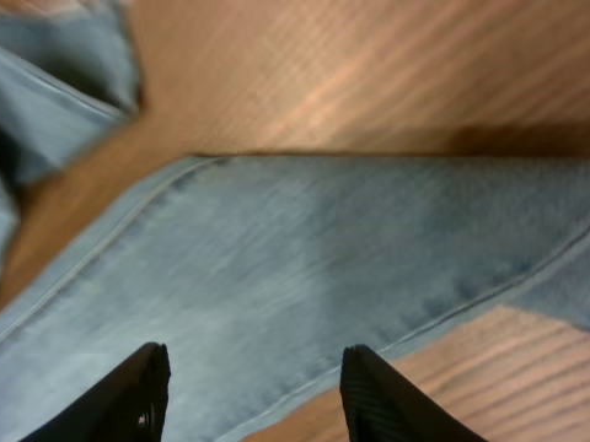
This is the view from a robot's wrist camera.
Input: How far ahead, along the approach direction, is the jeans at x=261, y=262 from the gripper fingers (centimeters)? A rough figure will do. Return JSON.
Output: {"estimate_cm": 13}
